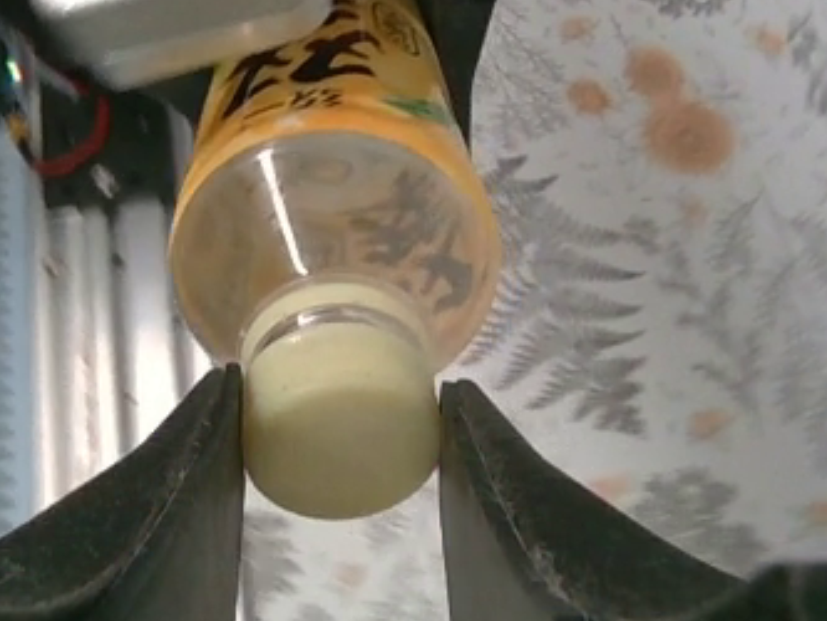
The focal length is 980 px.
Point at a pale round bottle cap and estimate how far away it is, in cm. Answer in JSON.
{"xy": [338, 396], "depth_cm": 13.6}
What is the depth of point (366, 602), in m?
0.429
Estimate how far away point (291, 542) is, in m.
0.442
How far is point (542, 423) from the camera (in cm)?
45.6
